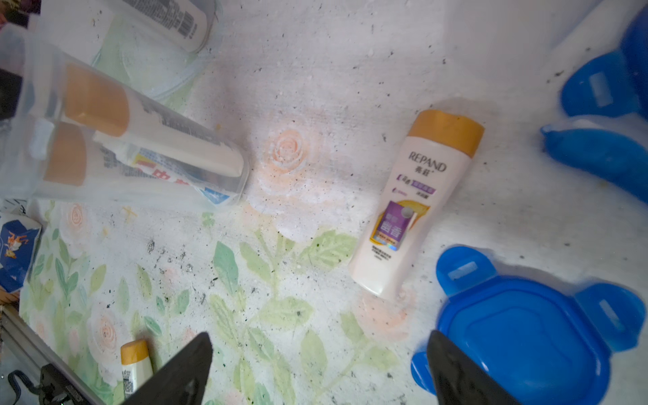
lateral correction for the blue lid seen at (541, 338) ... right
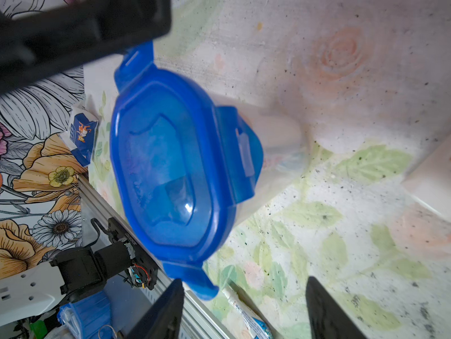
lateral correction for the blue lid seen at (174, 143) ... left
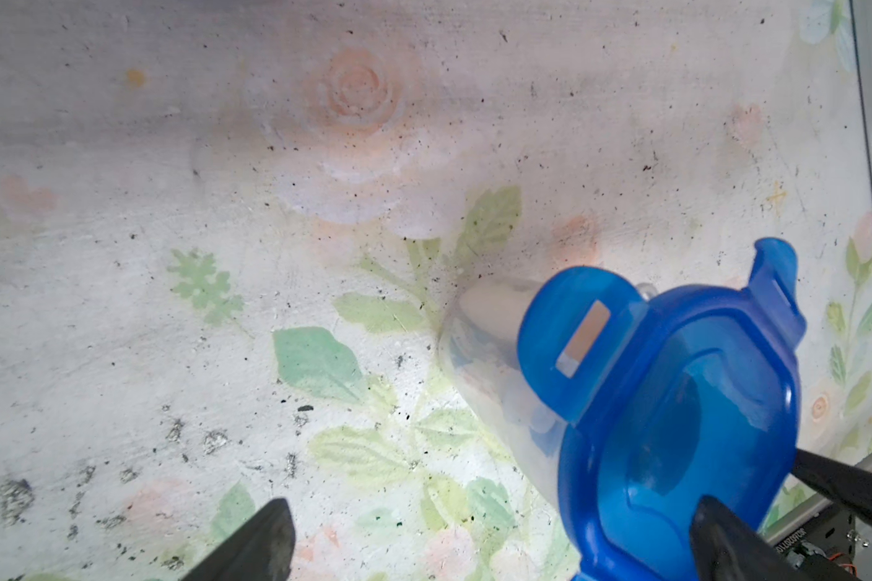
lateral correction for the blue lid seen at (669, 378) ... right
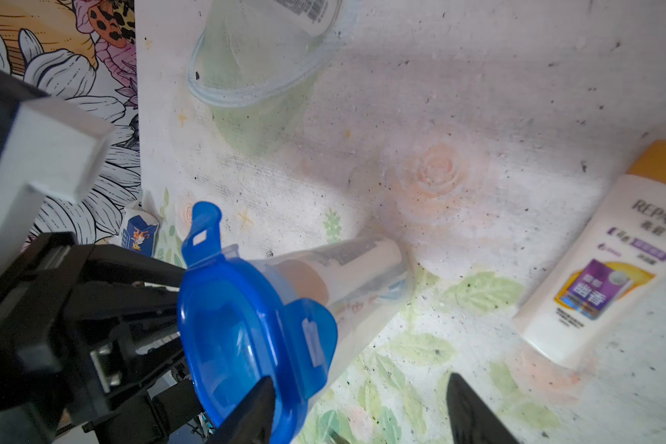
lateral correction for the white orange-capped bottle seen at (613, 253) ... right
